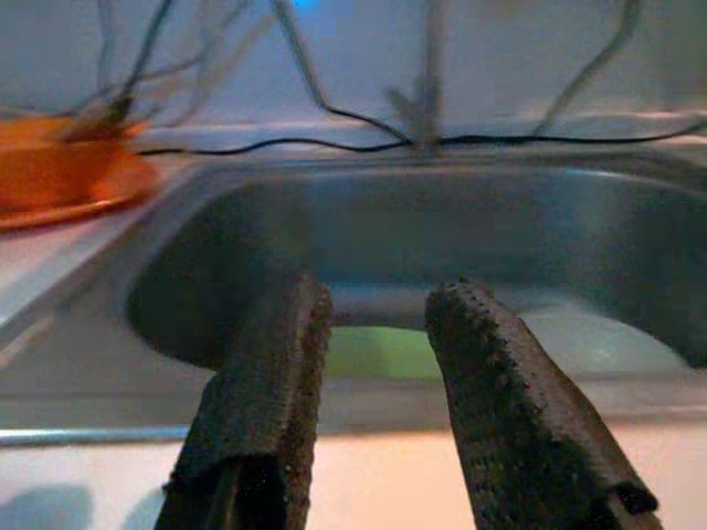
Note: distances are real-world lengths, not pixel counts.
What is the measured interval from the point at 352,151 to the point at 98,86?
0.31m

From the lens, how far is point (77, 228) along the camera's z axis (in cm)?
35.2

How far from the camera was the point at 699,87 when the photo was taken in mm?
549

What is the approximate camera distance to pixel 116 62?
0.51m

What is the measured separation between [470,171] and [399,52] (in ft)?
0.53

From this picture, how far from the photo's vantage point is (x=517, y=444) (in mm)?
65

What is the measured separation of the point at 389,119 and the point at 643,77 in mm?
320

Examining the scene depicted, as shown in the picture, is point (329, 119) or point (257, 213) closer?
point (257, 213)

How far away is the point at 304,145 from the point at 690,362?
1.540 ft

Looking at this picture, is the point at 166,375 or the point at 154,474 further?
the point at 166,375

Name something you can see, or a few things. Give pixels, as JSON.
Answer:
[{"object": "steel sink", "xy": [463, 232]}]

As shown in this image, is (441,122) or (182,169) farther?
(441,122)

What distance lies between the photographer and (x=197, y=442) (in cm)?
6.1

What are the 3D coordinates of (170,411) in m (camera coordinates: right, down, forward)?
(-0.070, 0.058, 0.168)

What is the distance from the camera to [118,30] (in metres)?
0.49

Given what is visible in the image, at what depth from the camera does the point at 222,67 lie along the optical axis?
527mm

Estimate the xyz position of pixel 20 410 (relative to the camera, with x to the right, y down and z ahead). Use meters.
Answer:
(-0.129, 0.059, 0.170)

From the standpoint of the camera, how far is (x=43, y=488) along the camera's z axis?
14.1 cm
